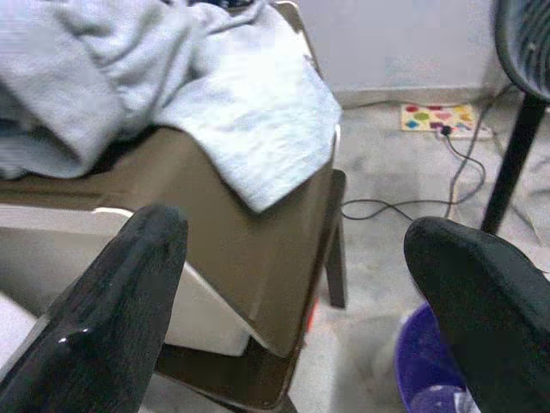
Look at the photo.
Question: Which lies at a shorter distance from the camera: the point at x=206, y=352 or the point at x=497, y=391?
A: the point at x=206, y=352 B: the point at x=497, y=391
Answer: B: the point at x=497, y=391

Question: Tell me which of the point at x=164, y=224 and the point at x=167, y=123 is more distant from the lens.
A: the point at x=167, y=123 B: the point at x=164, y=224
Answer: A: the point at x=167, y=123

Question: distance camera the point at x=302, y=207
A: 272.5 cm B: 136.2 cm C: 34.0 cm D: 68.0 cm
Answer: C: 34.0 cm

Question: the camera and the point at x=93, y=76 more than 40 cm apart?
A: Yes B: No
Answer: B: No

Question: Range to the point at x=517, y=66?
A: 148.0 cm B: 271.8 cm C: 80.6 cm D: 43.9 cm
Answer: D: 43.9 cm

